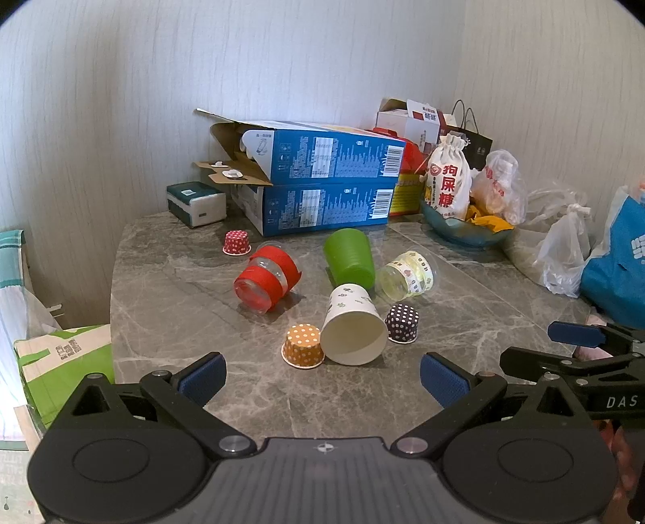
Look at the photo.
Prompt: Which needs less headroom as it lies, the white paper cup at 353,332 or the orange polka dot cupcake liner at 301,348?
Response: orange polka dot cupcake liner

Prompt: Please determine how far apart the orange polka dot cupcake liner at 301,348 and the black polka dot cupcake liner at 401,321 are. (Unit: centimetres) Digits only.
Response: 12.6

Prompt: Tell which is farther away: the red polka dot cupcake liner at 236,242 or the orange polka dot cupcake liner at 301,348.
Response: red polka dot cupcake liner

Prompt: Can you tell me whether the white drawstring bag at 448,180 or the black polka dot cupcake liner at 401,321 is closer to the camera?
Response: black polka dot cupcake liner

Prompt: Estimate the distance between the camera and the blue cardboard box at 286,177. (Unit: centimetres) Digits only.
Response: 49.7

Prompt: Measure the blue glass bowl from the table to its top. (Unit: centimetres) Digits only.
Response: 6.9

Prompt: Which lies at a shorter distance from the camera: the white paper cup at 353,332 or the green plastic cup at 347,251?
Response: white paper cup

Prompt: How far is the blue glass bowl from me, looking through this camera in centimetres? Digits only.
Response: 58.7

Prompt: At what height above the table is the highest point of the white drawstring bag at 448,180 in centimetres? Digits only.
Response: 22.0

